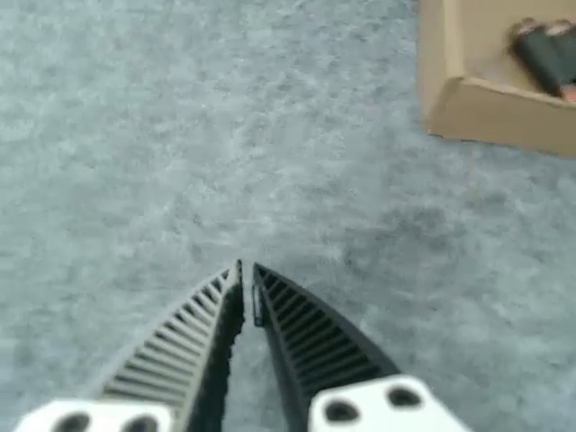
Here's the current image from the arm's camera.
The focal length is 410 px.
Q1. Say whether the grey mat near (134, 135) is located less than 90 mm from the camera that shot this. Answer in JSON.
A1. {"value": false}

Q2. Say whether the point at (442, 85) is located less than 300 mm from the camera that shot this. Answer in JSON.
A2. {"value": true}

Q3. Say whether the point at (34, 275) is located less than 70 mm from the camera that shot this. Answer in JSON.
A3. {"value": false}

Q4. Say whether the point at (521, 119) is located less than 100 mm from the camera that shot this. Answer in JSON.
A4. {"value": false}

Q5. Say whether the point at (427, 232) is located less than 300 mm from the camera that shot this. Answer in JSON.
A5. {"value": true}

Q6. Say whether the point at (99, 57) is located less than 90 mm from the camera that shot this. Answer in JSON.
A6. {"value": false}

